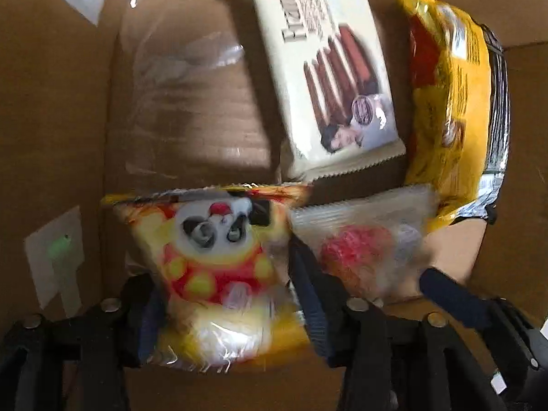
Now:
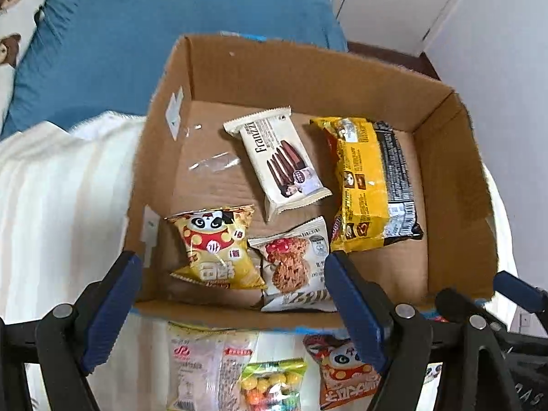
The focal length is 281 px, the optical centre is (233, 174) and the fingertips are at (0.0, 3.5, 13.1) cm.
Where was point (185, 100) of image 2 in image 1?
out of view
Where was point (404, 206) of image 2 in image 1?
[493, 180]
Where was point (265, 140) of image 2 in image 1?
[306, 16]
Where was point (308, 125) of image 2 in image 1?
out of view
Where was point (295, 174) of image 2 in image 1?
[355, 104]
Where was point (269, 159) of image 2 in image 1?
[310, 61]
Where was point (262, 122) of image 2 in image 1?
out of view
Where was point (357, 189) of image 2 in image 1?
[454, 150]
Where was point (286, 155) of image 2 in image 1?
[345, 59]
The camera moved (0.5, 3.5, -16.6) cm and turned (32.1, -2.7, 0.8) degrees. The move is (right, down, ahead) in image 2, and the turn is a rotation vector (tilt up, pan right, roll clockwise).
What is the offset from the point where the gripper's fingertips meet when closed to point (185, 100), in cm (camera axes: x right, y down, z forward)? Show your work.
Match in image 1: out of view, so can't triangulate
Estimated depth: about 31.1 cm
Right of the camera: about -5.4 cm
Down from the camera: about -8.5 cm
From the fingertips = (right, down, depth) - fingertips = (-5.4, -8.5, 31.1) - (0.0, 3.5, 13.1) = (-5.4, -12.0, 18.0) cm
Would the fingertips close on that exact spot? no
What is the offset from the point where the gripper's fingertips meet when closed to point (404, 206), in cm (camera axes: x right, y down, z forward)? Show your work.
Match in image 1: (493, 180)
Lens distortion: too large to triangulate
Estimated depth: about 27.2 cm
Right of the camera: about 19.2 cm
Down from the camera: about 3.6 cm
From the fingertips = (right, down, depth) - fingertips = (19.2, 3.6, 27.2) - (0.0, 3.5, 13.1) = (19.2, 0.1, 14.1) cm
Would the fingertips close on that exact spot? no
